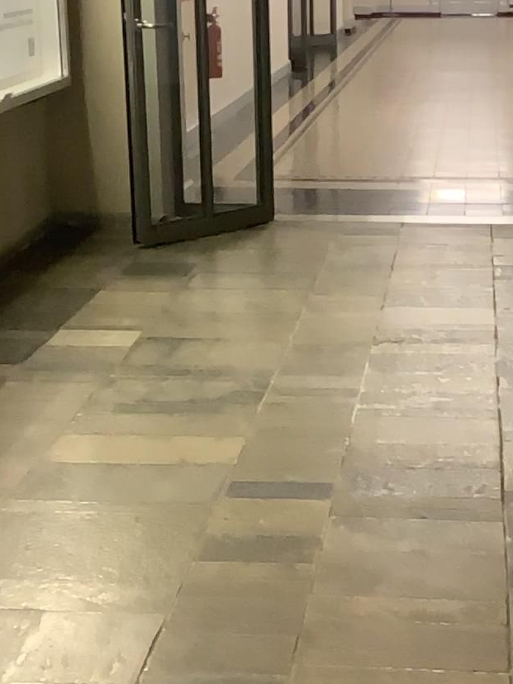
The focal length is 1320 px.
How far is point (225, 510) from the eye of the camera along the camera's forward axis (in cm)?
354

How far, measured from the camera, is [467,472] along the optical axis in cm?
370

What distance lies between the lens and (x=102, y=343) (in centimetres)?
489

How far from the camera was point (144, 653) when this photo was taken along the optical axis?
9.47ft

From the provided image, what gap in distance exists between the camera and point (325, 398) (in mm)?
4288

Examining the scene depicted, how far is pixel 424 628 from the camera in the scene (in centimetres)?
294

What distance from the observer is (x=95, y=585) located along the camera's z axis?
317cm
